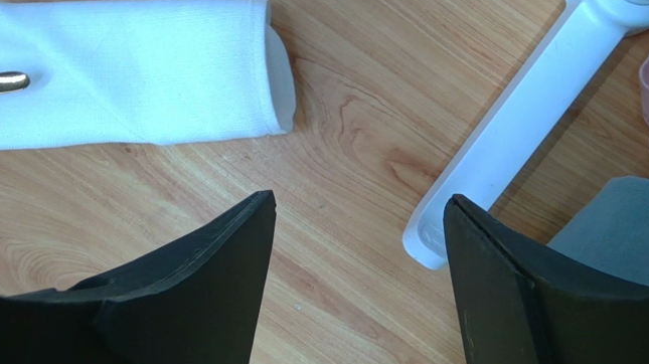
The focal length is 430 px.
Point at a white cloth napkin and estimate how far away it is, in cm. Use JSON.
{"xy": [154, 70], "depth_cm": 24.0}
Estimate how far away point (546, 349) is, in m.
0.07
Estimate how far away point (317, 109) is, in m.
0.26
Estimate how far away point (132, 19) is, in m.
0.24
